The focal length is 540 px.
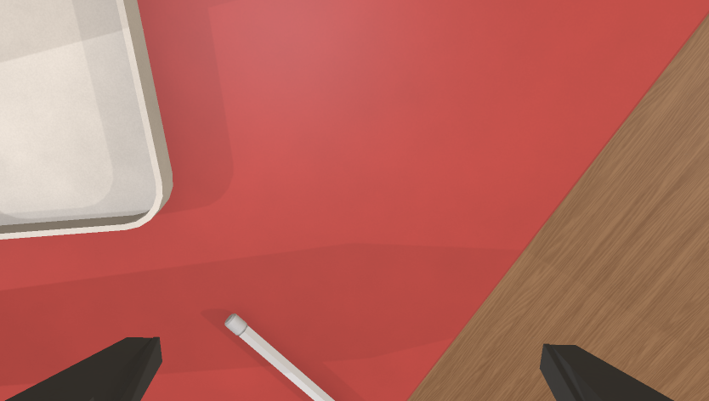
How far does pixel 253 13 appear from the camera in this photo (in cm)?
23.3

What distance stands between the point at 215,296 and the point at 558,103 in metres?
0.19

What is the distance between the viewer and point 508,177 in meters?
0.26

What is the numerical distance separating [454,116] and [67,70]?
6.81 inches

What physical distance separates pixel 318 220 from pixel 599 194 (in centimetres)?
92.6

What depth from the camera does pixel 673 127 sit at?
1.00 meters

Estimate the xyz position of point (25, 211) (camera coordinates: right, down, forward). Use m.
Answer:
(-0.158, 0.005, 0.261)

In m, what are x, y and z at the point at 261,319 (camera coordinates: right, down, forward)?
(-0.049, 0.063, 0.284)

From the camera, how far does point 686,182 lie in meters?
1.04

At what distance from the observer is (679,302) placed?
1.13m

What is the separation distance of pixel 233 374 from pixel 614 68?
0.801ft

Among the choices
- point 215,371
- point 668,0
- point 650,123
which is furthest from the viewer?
point 650,123

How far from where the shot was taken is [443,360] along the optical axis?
3.870 ft

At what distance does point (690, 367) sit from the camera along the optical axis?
1183 mm

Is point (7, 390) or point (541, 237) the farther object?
point (541, 237)

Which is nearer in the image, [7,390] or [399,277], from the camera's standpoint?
[399,277]

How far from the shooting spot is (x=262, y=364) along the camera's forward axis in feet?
0.96

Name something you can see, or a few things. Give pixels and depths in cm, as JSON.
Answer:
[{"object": "tray", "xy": [75, 118], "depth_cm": 24.6}, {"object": "pencil", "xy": [277, 359], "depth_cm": 28.4}]
